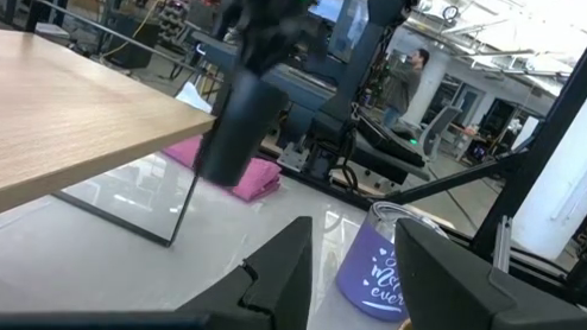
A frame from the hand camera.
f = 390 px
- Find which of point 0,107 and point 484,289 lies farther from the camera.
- Point 0,107
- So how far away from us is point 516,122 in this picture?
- 3638 mm
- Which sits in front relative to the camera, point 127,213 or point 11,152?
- Point 11,152
